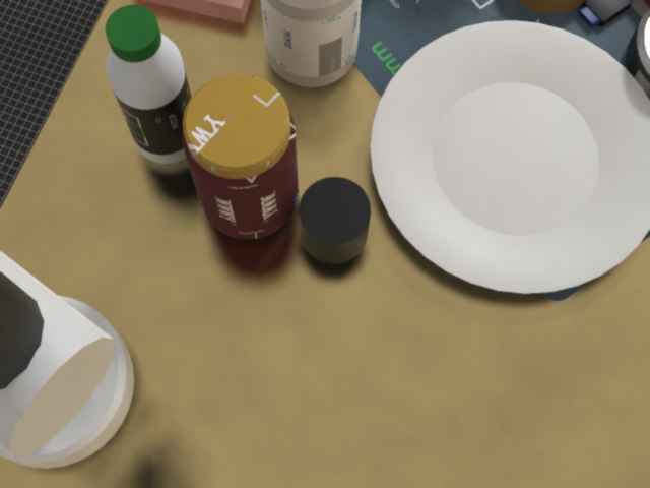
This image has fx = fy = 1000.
Give me the depth of the bottle near x=147, y=82. (Unit: cm) Format: JSON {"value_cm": 59.0}
Give me the depth of the jar near x=242, y=155. (Unit: cm) Format: JSON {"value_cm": 56.6}
Give me the depth of the plate near x=515, y=157. (Unit: cm) Format: JSON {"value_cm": 68.9}
Give me the depth of point x=604, y=93. (Unit: cm) Format: JSON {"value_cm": 69.7}
Give me the depth of the plug near x=602, y=11. (Unit: cm) Format: JSON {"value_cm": 72.2}
